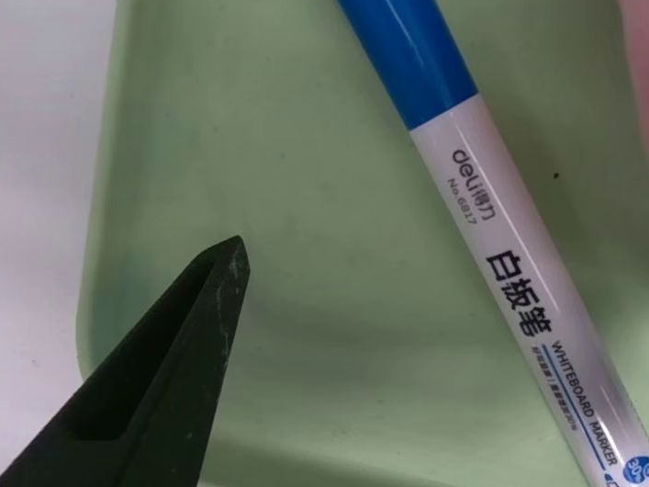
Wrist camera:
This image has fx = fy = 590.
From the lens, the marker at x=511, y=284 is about 11.3 centimetres away.
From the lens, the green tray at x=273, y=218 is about 13.2 centimetres away.
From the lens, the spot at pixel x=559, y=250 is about 12.3 centimetres away.
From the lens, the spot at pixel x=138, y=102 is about 13.0 centimetres away.
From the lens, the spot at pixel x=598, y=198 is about 11.9 centimetres away.
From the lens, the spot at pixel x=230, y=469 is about 14.1 centimetres away.
